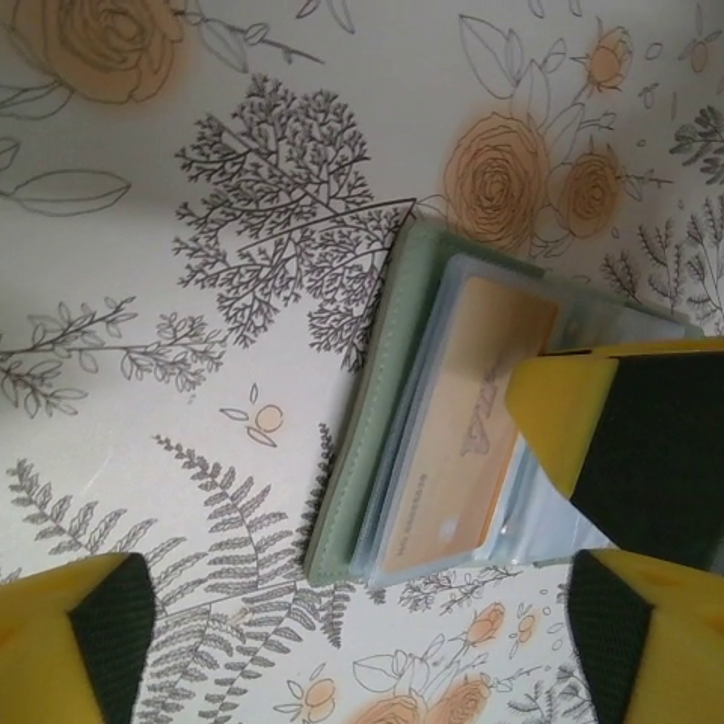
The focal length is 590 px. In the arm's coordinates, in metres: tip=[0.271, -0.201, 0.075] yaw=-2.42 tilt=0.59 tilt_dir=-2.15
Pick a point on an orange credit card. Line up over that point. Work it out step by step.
Orange credit card: at (465, 438)
Where the gripper would land: (221, 442)
Error right in the picture ≈ 0.069 m
Error up in the picture ≈ -0.013 m
Picture right, in the arm's axes = (cos(yaw), sin(yaw)) = (cos(-2.42), sin(-2.42)) = (-0.751, -0.661)
Picture up, in the arm's axes = (-sin(yaw), cos(yaw)) = (0.661, -0.751)
Move = error right × picture right + error up × picture up = 0.069 × (-0.751, -0.661) + (-0.013) × (0.661, -0.751) = (-0.060, -0.036) m
Target = tip + move = (0.271, -0.201) + (-0.060, -0.036) = (0.211, -0.237) m
Length of the move = √((-0.060)² + (-0.036)²) = 0.070 m
Lined up to begin with (within 0.02 m)? 0.070 ≥ 0.02, so no
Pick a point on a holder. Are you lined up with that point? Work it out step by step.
Holder: at (367, 423)
Where the gripper would land: (221, 442)
Error right in the picture ≈ 0.039 m
Error up in the picture ≈ -0.002 m
Picture right, in the arm's axes = (cos(yaw), sin(yaw)) = (cos(-2.42), sin(-2.42)) = (-0.751, -0.661)
Picture up, in the arm's axes = (-sin(yaw), cos(yaw)) = (0.661, -0.751)
Move = error right × picture right + error up × picture up = 0.039 × (-0.751, -0.661) + (-0.002) × (0.661, -0.751) = (-0.031, -0.024) m
Target = tip + move = (0.271, -0.201) + (-0.031, -0.024) = (0.240, -0.225) m
Length of the move = √((-0.031)² + (-0.024)²) = 0.039 m
Lined up (within 0.02 m)? 0.039 ≥ 0.02, so no
